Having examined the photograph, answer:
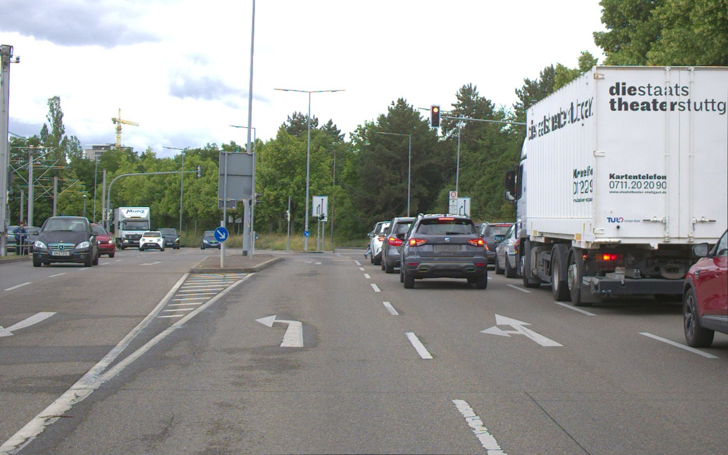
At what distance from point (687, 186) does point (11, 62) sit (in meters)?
35.7

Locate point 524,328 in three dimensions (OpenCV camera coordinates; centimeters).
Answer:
(215, 139, 1717)

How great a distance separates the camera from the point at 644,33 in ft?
148

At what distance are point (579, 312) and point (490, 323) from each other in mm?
2747

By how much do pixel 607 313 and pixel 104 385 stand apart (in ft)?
35.5

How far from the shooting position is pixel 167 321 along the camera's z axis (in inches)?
703

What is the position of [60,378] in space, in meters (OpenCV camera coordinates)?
(-2.71, 1.39, 11.68)

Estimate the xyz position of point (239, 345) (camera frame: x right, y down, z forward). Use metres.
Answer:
(-1.37, 1.38, 14.61)

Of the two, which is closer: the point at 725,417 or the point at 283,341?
the point at 725,417

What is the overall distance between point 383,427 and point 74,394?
281cm

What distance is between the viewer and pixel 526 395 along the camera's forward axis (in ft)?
35.4

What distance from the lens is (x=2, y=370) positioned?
12.4m

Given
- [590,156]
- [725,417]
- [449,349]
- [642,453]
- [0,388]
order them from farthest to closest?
[590,156]
[449,349]
[0,388]
[725,417]
[642,453]

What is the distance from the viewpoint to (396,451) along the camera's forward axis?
8223mm

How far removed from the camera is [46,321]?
1781cm

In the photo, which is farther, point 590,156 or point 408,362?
point 590,156

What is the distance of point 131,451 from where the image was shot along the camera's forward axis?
26.7 feet

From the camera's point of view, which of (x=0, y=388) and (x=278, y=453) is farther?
(x=0, y=388)

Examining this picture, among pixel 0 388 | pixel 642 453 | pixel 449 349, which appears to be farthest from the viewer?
pixel 449 349

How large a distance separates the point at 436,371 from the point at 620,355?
2464mm

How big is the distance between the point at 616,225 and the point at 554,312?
6.34 ft

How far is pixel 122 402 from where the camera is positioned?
33.2 feet

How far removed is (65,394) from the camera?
10582mm
